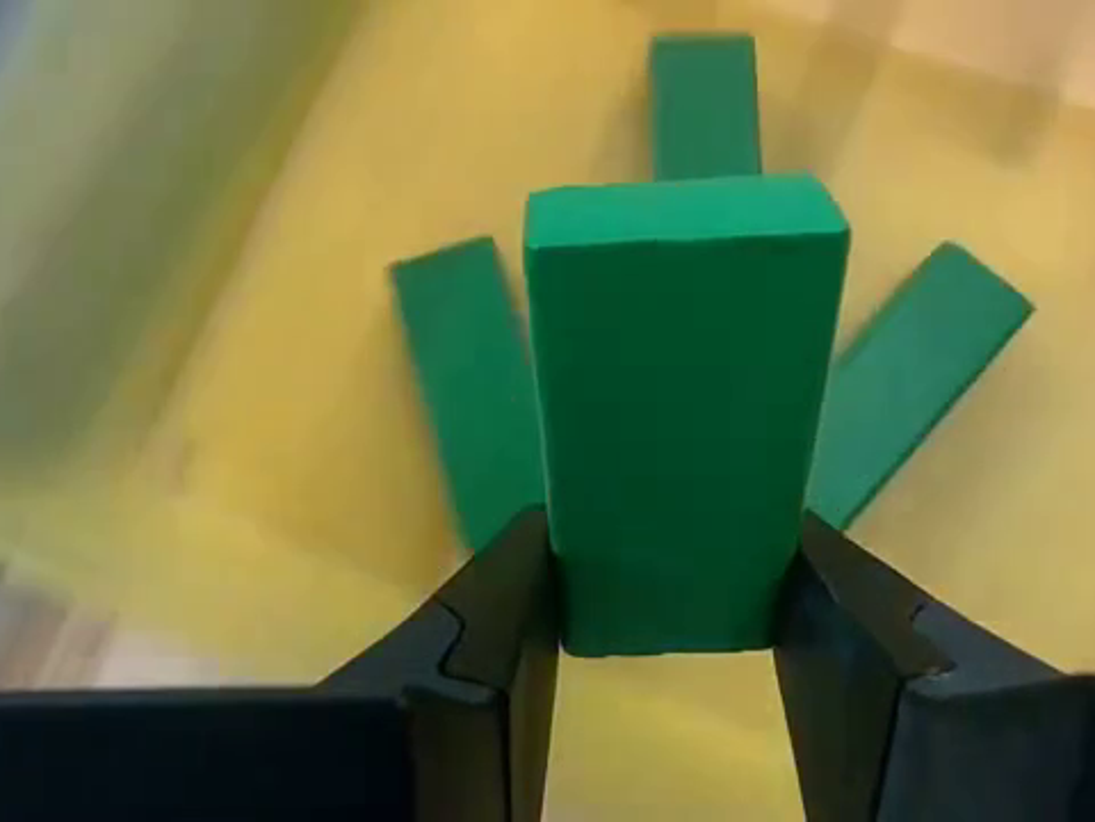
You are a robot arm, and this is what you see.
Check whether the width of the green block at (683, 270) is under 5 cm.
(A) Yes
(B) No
A
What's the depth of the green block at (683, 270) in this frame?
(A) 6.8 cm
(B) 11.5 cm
A
